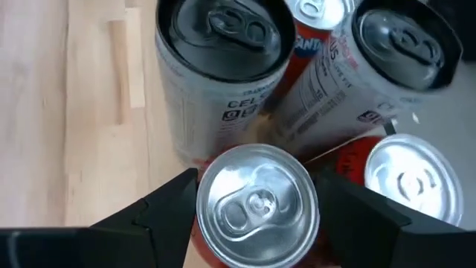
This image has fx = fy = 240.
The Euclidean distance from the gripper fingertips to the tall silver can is 51 mm.
